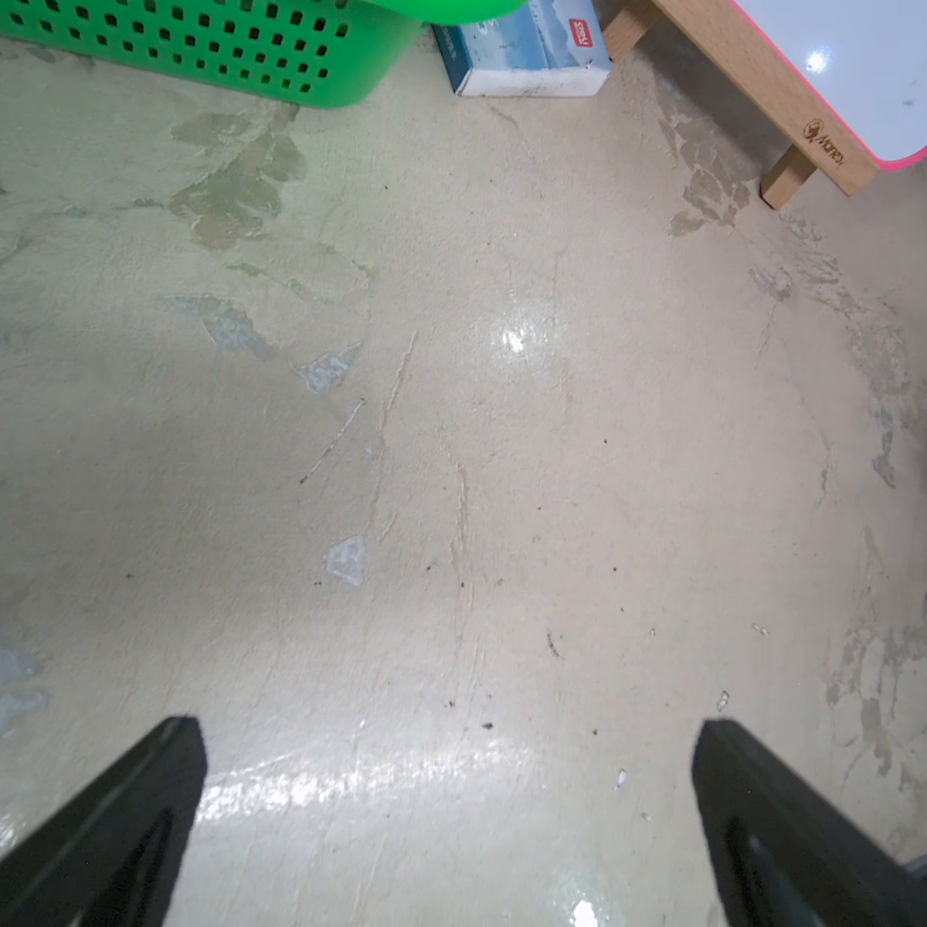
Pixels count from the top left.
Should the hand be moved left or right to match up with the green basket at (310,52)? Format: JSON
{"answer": "left"}

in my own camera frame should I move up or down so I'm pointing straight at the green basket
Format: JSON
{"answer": "up"}

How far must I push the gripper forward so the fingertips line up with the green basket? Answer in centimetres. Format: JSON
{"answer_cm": 15.9}

